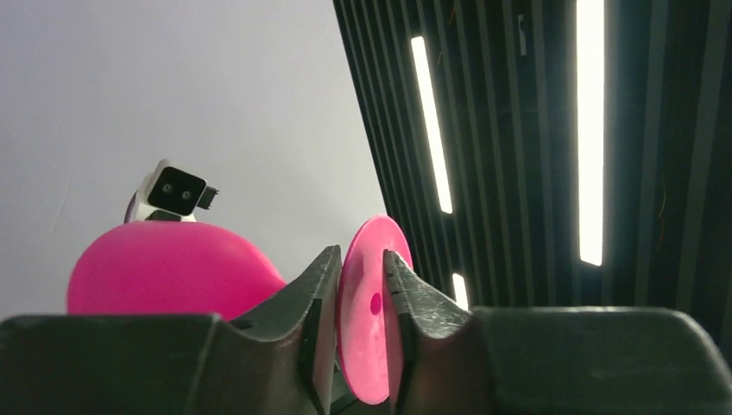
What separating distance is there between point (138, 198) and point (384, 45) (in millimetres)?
2422

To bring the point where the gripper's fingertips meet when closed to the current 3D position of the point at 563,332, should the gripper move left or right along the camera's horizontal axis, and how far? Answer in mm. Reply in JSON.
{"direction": "right", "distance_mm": 21}

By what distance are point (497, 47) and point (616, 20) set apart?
568 mm

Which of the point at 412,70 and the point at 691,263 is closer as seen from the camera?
the point at 691,263

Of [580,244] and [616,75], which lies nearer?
[616,75]

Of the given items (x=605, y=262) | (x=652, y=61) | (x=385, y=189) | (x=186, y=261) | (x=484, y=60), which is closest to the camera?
(x=186, y=261)

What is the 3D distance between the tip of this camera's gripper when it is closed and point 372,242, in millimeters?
8

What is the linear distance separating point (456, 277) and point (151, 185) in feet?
8.679

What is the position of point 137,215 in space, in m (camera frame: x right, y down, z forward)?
(-0.198, 0.006, 0.321)

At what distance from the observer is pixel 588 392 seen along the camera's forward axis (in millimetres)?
30

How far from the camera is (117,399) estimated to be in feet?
0.096

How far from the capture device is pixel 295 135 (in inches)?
30.64

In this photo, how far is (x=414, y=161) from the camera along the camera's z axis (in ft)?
8.892

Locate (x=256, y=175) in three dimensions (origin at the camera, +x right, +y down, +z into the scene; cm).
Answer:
(-22.1, -6.7, 75.6)

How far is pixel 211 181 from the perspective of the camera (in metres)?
0.716

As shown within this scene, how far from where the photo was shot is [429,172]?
8.540 feet

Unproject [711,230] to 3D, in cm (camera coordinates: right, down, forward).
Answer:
(127.0, 8.1, 135.6)

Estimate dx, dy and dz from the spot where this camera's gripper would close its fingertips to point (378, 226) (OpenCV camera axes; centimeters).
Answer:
(0.8, -1.1, 0.8)

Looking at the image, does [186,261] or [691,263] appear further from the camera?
[691,263]

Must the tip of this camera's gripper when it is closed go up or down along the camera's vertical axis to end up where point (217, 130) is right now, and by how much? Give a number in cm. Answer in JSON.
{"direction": "up", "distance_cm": 16.6}

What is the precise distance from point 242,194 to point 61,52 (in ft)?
1.167

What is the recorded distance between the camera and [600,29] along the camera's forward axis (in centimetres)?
134.4

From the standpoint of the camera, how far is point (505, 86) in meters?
1.893

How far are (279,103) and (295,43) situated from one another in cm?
12.2

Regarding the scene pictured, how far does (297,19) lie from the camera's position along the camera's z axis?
28.76 inches

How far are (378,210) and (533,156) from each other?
1.286 meters

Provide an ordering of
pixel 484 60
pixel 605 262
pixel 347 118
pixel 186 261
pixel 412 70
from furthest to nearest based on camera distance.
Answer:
pixel 412 70, pixel 484 60, pixel 605 262, pixel 347 118, pixel 186 261
